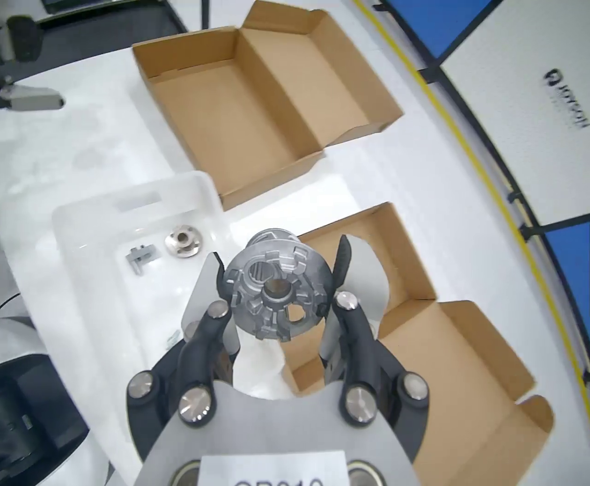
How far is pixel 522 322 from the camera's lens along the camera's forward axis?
1275 millimetres

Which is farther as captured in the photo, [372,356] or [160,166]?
[160,166]

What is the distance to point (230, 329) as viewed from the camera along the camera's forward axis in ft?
0.287

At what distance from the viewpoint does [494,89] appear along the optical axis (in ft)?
4.024

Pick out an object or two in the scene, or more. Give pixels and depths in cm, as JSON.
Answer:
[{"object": "toothed metal hub", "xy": [276, 287], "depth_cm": 11.2}]

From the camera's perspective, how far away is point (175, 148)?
0.396 m

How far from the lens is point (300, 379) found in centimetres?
34.0

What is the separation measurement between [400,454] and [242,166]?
1.441ft

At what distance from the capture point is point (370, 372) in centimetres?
6.5

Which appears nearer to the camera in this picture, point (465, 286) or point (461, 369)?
point (461, 369)

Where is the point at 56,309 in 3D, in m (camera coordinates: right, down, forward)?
(-0.333, 0.096, 0.304)

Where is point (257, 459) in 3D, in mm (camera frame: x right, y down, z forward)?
(-7, 48, 47)

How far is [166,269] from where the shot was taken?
35.6 centimetres

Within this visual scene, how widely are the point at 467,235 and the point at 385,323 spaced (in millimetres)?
1308

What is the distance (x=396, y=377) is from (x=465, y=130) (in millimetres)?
2093

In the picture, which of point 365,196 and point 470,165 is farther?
point 470,165

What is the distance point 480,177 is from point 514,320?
3.135 ft

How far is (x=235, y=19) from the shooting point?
1.164 m
